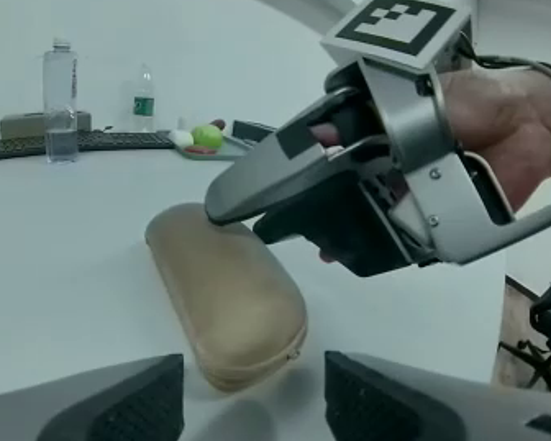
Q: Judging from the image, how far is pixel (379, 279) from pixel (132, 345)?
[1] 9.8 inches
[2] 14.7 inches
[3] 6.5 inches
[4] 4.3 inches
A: 1
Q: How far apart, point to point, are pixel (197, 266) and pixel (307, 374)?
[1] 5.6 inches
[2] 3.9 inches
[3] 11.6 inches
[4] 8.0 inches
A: 2
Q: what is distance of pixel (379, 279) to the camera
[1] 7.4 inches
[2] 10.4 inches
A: 2
